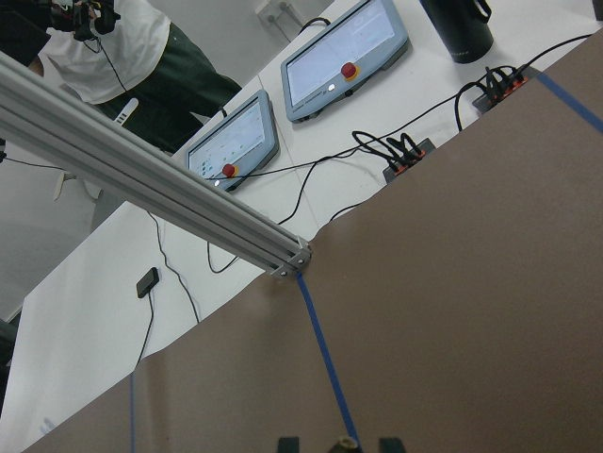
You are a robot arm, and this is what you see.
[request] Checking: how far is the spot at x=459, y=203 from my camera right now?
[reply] Estimated at 51.8 cm.
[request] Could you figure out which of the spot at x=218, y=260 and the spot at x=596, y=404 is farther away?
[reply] Farther: the spot at x=218, y=260
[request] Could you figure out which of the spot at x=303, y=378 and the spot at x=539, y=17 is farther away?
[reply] The spot at x=539, y=17, it's more distant.
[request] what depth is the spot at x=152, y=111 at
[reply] 153.8 cm.
